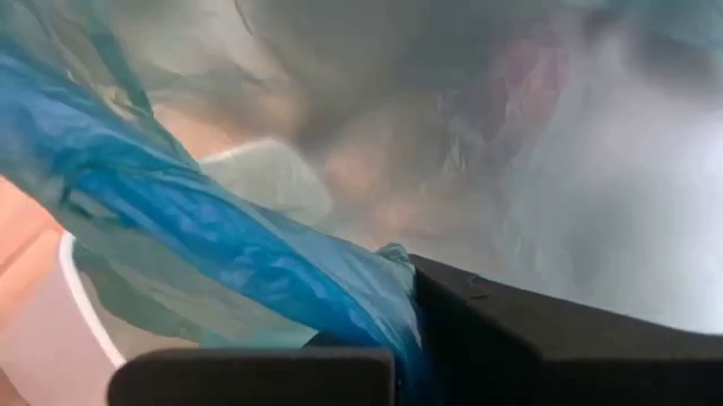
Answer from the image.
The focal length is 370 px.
- depth check: pixel <2, 217> vs pixel <328, 365>, which is farther
- Pixel <2, 217>
- depth check: pixel <241, 372> vs pixel <37, 238>, which is farther
- Pixel <37, 238>
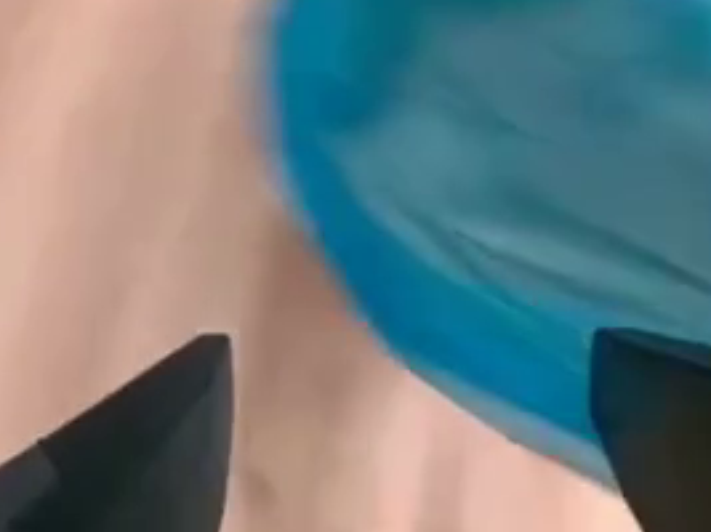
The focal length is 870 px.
- depth check: pixel <158, 192> vs pixel <35, 506>, which is farther
- Pixel <158, 192>
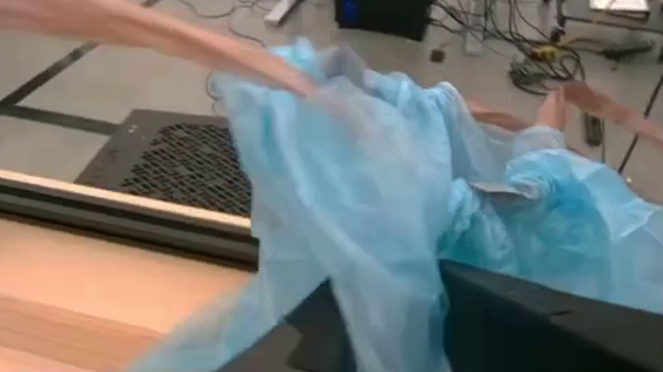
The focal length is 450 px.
- depth check: pixel <462, 280> vs pixel <155, 227>, which is farther
- Pixel <155, 227>
